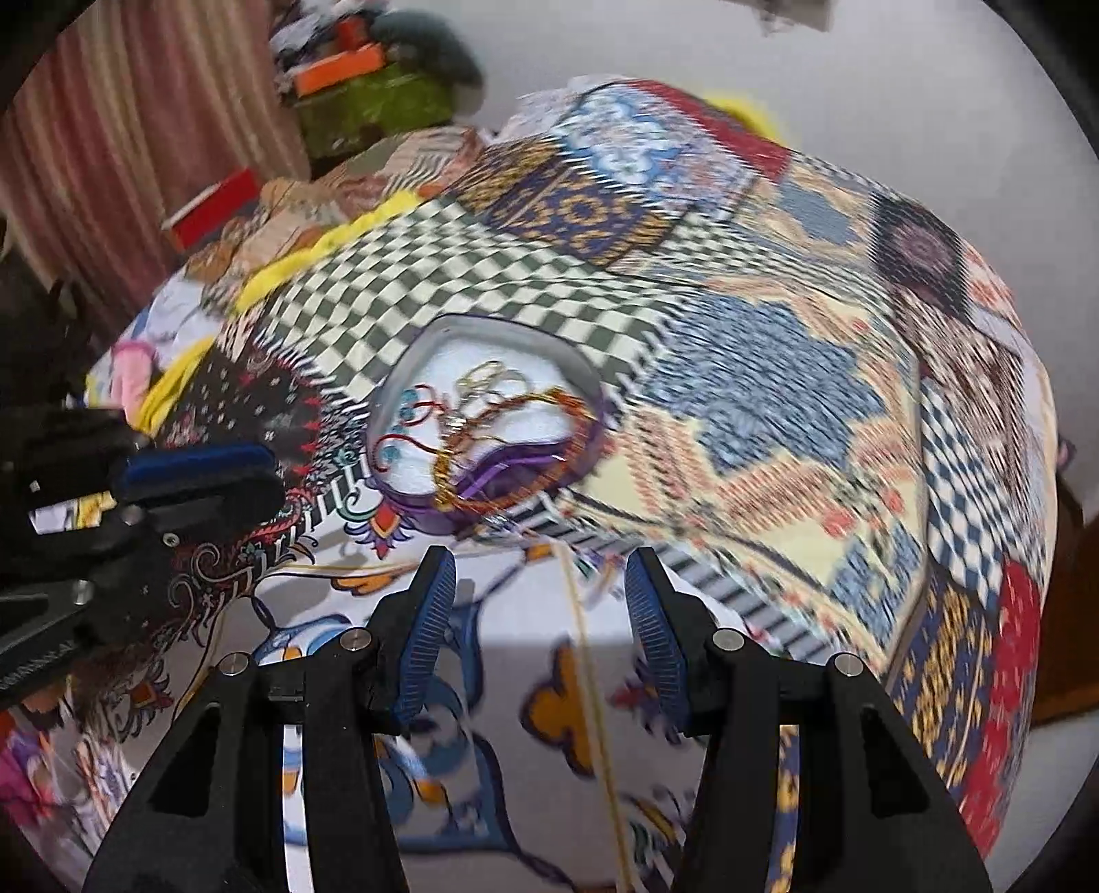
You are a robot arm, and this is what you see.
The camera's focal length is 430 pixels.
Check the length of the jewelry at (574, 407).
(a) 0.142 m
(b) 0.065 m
b
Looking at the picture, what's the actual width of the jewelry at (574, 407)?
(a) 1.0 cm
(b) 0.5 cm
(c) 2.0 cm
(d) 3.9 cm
d
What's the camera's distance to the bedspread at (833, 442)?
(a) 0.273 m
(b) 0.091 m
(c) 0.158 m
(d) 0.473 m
c
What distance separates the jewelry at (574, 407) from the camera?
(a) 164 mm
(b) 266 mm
a
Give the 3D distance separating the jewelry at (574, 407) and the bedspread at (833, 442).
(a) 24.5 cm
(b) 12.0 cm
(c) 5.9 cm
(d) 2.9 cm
b
